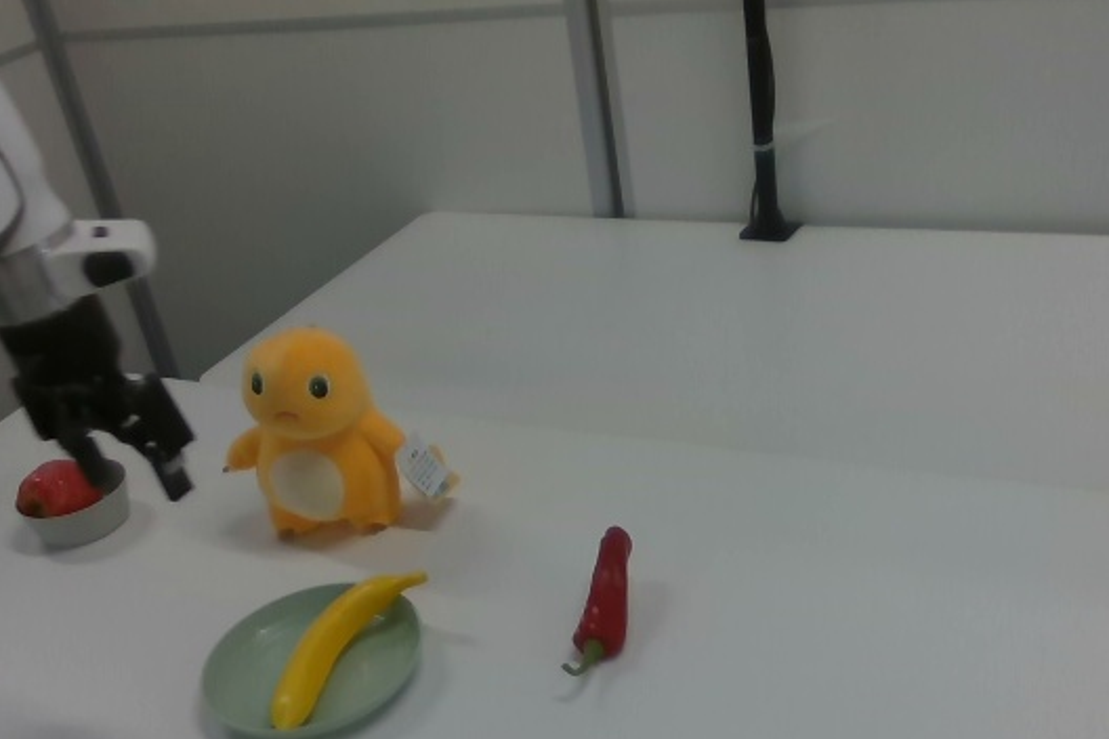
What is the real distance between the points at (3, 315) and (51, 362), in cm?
4.5
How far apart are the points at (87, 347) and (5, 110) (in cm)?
16.6
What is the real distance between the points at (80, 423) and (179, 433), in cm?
8.7
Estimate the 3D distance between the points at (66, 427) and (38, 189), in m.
0.192
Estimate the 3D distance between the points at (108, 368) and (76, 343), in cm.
3.0
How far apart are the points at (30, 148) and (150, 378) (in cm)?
17.3
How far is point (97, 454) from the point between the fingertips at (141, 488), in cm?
5.0
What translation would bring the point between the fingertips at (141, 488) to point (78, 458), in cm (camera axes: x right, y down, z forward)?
-4.9, -2.3, -0.1
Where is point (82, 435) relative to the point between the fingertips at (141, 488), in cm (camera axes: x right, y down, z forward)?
-4.7, -4.1, 0.1
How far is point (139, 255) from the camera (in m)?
0.885
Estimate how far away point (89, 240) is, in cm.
88.0
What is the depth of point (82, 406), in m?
0.935
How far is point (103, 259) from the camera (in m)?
0.878
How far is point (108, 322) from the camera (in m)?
0.925
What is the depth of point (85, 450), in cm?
100.9
